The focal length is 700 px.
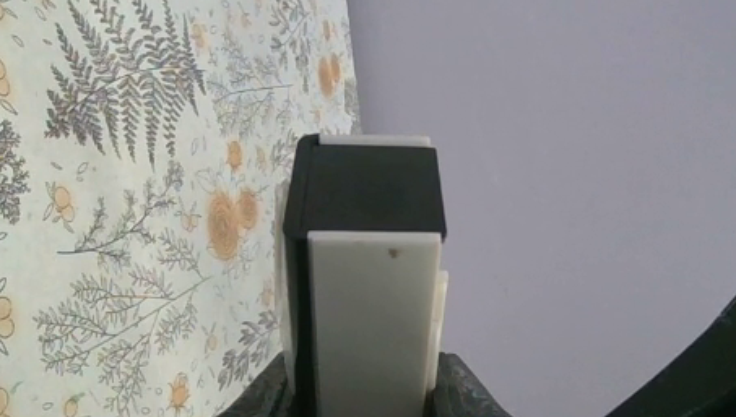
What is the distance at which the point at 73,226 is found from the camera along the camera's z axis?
321 millimetres

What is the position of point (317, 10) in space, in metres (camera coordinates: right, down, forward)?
(-0.048, -0.189, 0.697)

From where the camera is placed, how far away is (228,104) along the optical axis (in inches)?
19.18

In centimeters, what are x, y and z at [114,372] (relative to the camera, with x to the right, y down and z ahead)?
(-12.3, 8.0, 33.4)

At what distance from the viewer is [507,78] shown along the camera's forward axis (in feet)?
2.601

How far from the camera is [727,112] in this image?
73.9 centimetres

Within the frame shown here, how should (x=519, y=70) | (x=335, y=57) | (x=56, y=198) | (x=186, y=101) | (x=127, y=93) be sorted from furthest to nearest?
(x=519, y=70) → (x=335, y=57) → (x=186, y=101) → (x=127, y=93) → (x=56, y=198)

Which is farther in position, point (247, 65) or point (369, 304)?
point (247, 65)

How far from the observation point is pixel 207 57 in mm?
467

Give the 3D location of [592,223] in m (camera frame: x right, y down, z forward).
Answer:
(0.254, 0.017, 0.787)

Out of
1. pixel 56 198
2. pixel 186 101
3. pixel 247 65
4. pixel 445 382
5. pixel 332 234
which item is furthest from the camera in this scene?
pixel 247 65

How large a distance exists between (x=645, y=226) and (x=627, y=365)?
0.165 m

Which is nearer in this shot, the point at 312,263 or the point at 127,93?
the point at 312,263

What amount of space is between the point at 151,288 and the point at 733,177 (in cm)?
63.2

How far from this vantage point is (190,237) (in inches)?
16.50

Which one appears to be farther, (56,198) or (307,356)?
(56,198)

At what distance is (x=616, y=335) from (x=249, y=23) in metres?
0.537

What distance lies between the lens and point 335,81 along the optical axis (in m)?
0.730

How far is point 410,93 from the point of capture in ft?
2.695

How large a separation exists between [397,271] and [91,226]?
10.64 inches

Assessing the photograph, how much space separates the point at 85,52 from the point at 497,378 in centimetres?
63.9

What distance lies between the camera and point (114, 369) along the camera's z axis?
33.5 cm

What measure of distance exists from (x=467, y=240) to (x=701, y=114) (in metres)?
0.286
